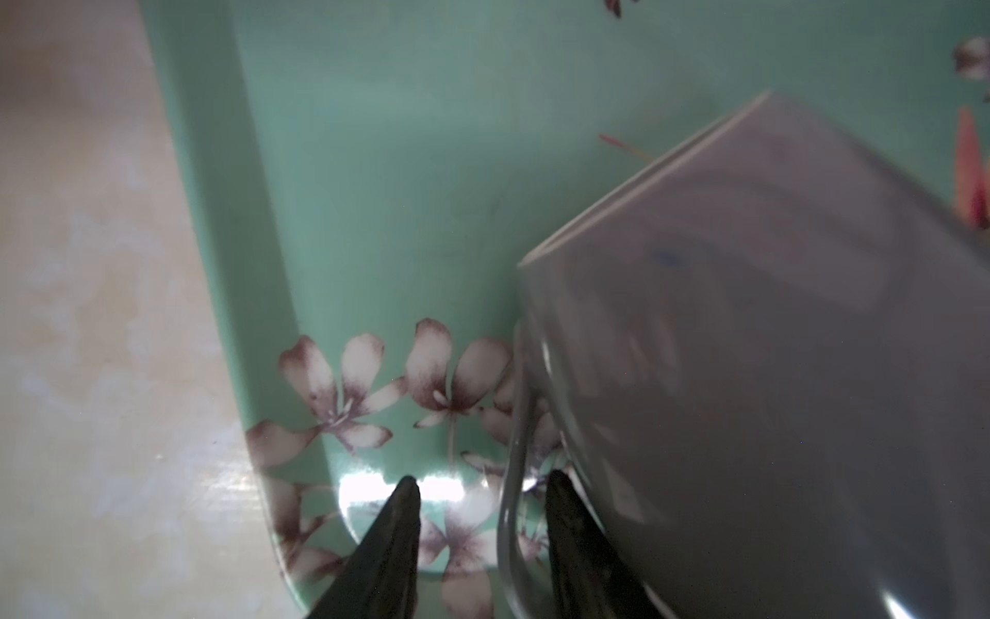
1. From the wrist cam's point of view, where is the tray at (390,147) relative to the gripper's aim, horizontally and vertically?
left by 24 millimeters, then up by 78 millimeters
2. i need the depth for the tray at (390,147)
98 millimeters
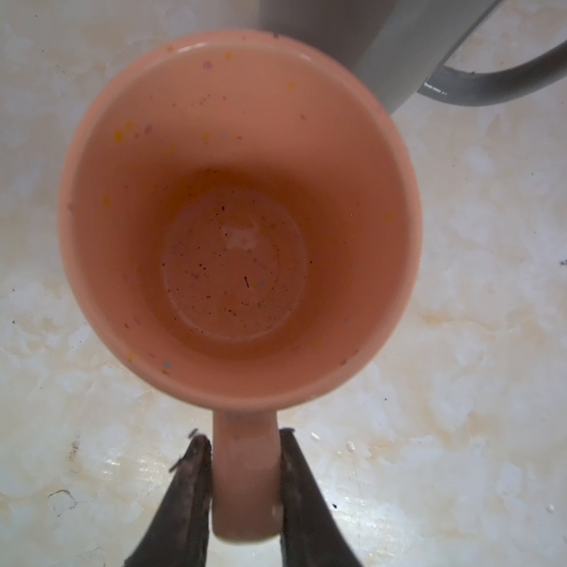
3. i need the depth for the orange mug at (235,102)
85 millimeters
